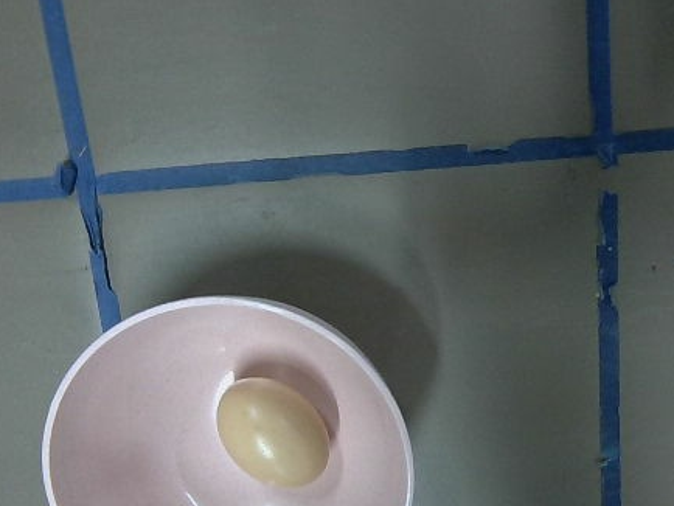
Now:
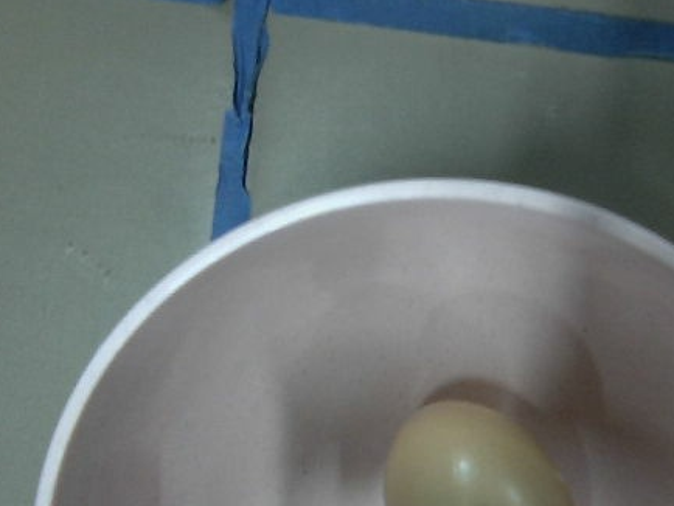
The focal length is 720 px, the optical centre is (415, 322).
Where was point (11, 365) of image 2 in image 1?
[9, 413]
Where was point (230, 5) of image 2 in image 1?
[75, 195]
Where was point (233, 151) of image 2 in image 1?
[99, 271]
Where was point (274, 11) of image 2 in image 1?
[100, 193]
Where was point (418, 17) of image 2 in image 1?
[179, 180]
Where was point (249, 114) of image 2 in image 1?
[101, 250]
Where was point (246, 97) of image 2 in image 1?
[97, 242]
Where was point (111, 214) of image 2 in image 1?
[41, 320]
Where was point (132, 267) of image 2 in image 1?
[62, 345]
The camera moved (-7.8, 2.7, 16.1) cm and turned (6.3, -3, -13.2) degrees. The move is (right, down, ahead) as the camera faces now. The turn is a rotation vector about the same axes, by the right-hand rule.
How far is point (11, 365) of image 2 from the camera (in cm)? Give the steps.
In image 1: (9, 413)
Lens distortion: small
Without the rotation = (9, 413) rotated by (-6.3, 3, 13.2) degrees = (34, 400)
Shift in y = 400 - 365 = 35 px
Pixels from centre = 400 - 322 = 78 px
Depth = (focal length × move down - pixels from centre × move ahead) / shift = (720 × 2.7 - 78 × 16.1) / 35 = (1944 - 1255.8) / 35 = 688.2 / 35 = 19.7 cm
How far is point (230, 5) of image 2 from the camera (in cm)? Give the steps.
In image 1: (75, 195)
Lens distortion: small
Without the rotation = (75, 195) rotated by (-6.3, 3, 13.2) degrees = (153, 210)
Shift in y = 210 - 5 = 205 px
Pixels from centre = 210 - 322 = -112 px
Depth = (focal length × move down - pixels from centre × move ahead) / shift = (720 × 2.7 - (-112) × 16.1) / 205 = (1944 - (-1803.2)) / 205 = 3747.2 / 205 = 18.3 cm
